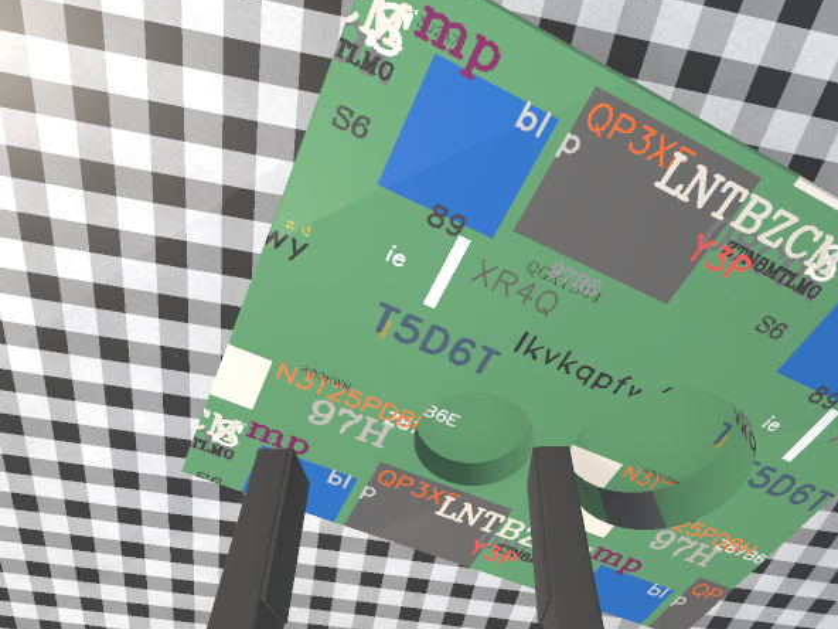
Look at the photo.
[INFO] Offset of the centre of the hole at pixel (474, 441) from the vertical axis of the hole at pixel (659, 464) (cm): 4.7
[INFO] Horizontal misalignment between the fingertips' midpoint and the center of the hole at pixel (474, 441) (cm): 1.7
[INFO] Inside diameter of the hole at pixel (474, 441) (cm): 2.9
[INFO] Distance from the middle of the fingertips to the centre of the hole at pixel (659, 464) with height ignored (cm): 6.2
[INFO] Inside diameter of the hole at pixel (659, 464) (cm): 4.7
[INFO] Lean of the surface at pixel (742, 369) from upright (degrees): 90
